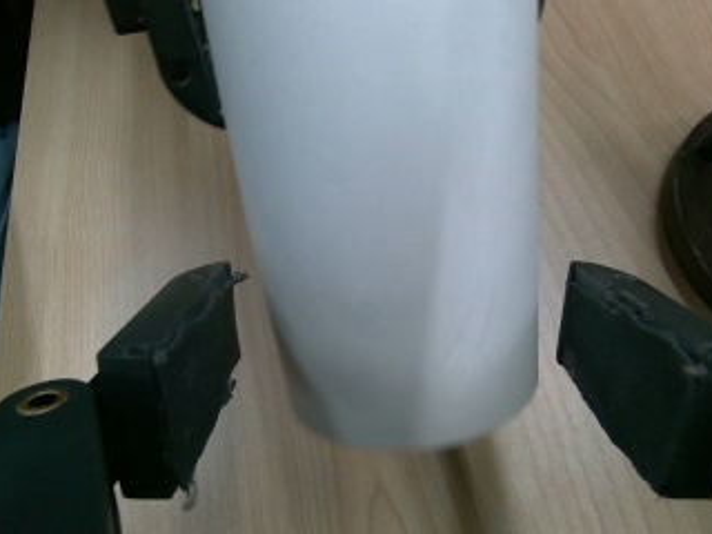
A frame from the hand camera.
I'm trying to figure out if pixel (532, 428) or pixel (604, 121) is closer to the camera. Which? Reply in plain English. Answer: Pretty sure it's pixel (532, 428).
I'm trying to figure out if pixel (515, 501) or pixel (325, 116) is closer to the camera. Which? Reply in plain English. Answer: Pretty sure it's pixel (325, 116).
I'm trying to figure out if pixel (123, 87) or pixel (503, 354) is closer to the camera. Which? Reply in plain English. Answer: Pretty sure it's pixel (503, 354).
What distance is there between pixel (123, 87) and pixel (515, 501)? Reply in plain English. Answer: 0.232 m or so.
How far does pixel (459, 139) lie from the point of view of this shot? Reply in plain English. Answer: The depth is 0.071 m.
Can you estimate how far pixel (604, 121) is from pixel (325, 116)? Reply in plain English. Answer: Approximately 0.154 m.
Estimate, in the real 3D scene, the distance from pixel (459, 139) to pixel (503, 354). Reply in plain English. Answer: Roughly 0.042 m.
